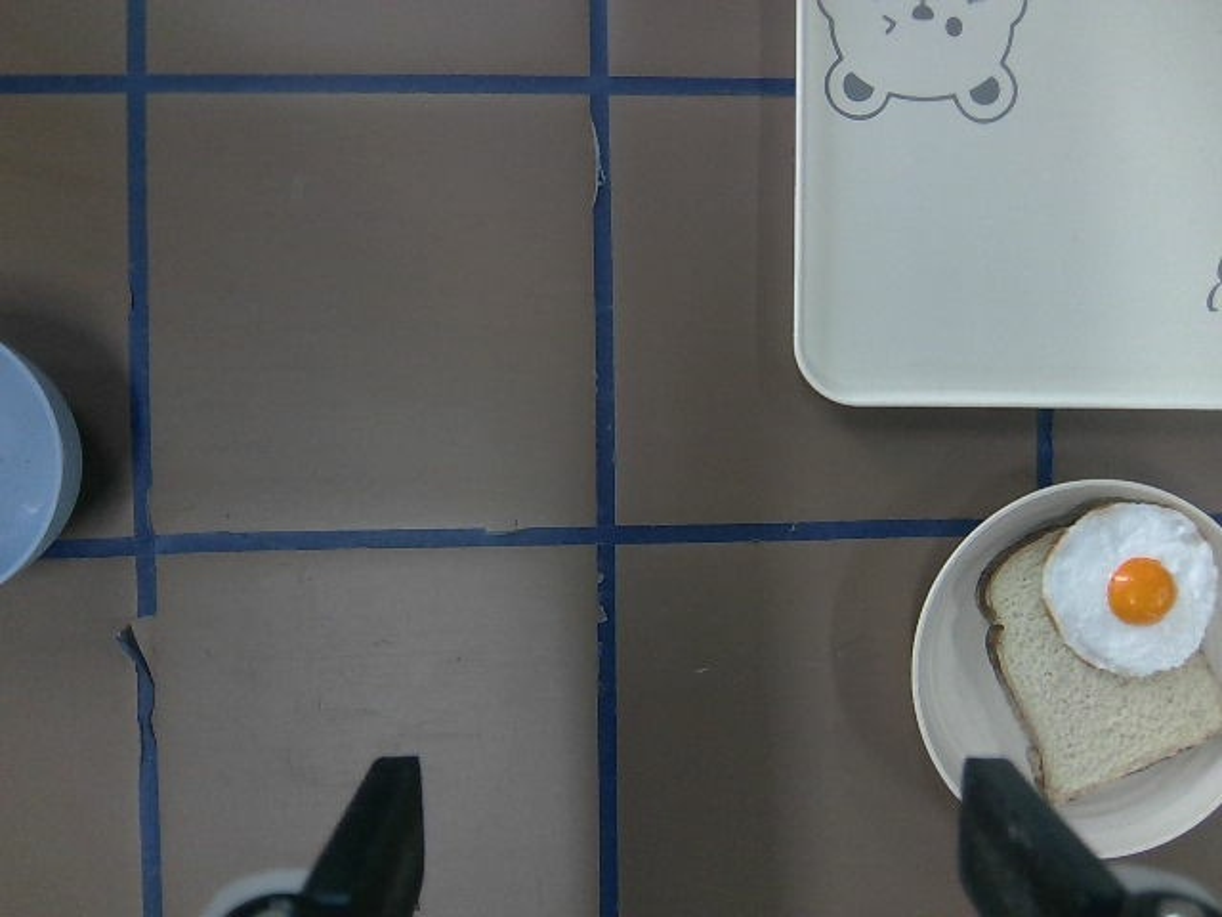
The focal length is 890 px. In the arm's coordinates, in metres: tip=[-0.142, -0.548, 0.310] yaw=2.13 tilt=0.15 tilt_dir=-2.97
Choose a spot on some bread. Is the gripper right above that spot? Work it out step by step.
Bread: pixel (1096, 725)
Where the gripper would land: (611, 586)
Error right in the image ≈ 0.256 m
Error up in the image ≈ -0.076 m
Image right, in the arm's axes = (cos(yaw), sin(yaw)) = (cos(2.13), sin(2.13)) = (-0.531, 0.848)
Image up, in the arm's axes = (-sin(yaw), cos(yaw)) = (-0.848, -0.531)
Move = error right · image right + error up · image up = 0.256 · (-0.531, 0.848) + (-0.076) · (-0.848, -0.531) = (-0.071, 0.257) m
Target = tip + move = (-0.142, -0.548) + (-0.071, 0.257) = (-0.213, -0.291) m
Length of the move = √((-0.071)² + 0.257²) = 0.267 m
Lined up (within 0.02 m)? 0.267 ≥ 0.02, so no
